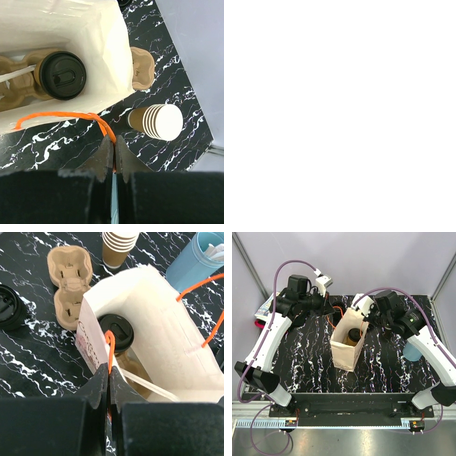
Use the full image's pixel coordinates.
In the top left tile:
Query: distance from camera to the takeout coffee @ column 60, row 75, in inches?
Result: 12.8
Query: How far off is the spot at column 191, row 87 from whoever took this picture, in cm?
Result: 67.0
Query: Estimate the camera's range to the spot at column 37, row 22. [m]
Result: 0.256
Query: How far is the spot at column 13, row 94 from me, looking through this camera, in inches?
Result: 14.5
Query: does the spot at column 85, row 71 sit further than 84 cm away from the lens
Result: No.
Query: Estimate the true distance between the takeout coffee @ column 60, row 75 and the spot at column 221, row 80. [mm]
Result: 500
